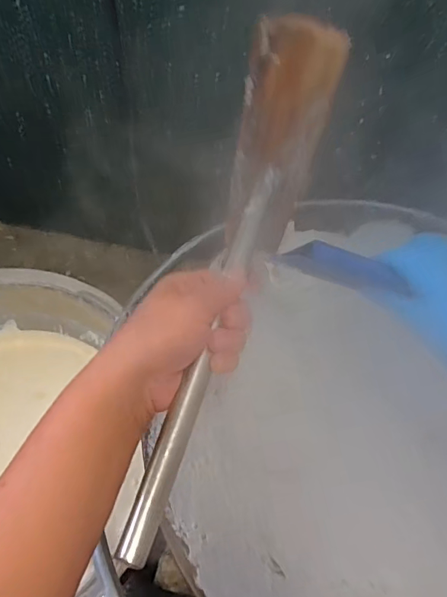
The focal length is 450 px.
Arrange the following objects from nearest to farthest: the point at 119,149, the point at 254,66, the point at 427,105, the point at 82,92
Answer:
the point at 254,66, the point at 427,105, the point at 82,92, the point at 119,149

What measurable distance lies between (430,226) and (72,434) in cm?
61.4

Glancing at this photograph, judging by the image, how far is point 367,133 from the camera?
35.13 inches

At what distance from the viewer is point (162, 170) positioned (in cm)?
103.9

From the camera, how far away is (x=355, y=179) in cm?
97.9

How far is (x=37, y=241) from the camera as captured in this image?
1262mm

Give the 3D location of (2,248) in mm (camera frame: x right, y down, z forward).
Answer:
(-618, -140, 1260)

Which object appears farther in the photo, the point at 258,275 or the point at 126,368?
the point at 258,275

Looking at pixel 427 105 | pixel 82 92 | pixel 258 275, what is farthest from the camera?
pixel 82 92

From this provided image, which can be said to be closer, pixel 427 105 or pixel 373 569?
pixel 373 569

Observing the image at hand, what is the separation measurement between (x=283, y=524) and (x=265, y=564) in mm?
38

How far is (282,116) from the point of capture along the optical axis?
32.5 centimetres

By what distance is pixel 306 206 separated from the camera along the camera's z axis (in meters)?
0.669

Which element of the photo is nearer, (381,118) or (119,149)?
(381,118)

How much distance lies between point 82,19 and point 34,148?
0.373 m

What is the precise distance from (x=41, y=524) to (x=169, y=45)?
827mm

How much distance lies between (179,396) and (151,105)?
0.802 meters

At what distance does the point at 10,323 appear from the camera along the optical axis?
2.727 ft

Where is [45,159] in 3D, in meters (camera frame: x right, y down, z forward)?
(-0.436, -0.339, 1.105)

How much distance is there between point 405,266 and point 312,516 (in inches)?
10.22

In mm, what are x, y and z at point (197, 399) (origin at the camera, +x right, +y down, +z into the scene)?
(-17, 63, 284)

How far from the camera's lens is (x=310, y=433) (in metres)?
0.485

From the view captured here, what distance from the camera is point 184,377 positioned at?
28.6cm
